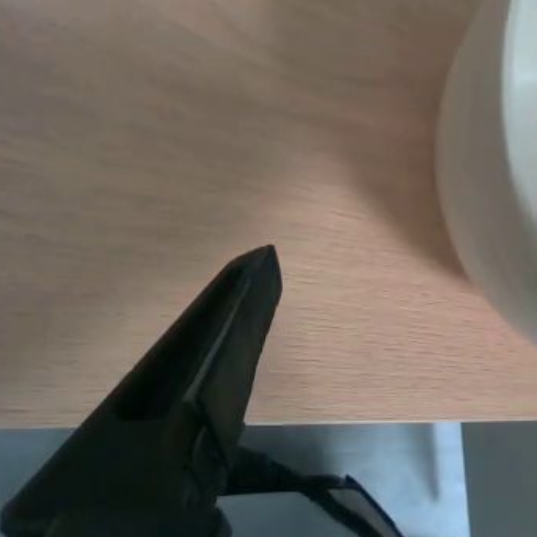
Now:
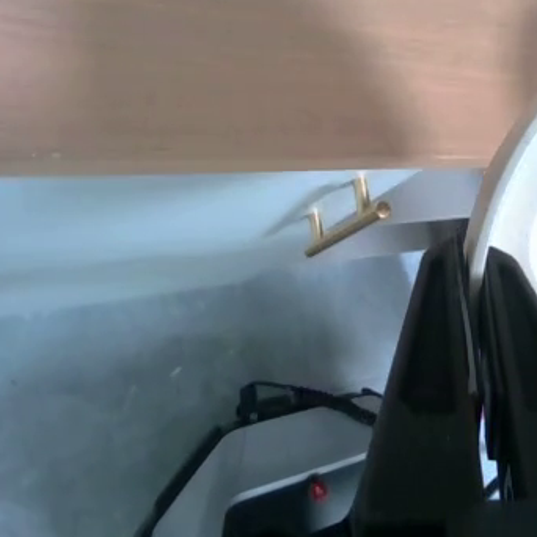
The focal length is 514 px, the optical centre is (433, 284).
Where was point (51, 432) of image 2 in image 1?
[5, 447]
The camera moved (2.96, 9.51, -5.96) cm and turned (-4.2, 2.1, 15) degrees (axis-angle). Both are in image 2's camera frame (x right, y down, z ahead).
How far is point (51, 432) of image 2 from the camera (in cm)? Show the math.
Match in image 1: (5, 447)
Lens distortion: too large to triangulate
Depth by eye ≈ 72.0 cm
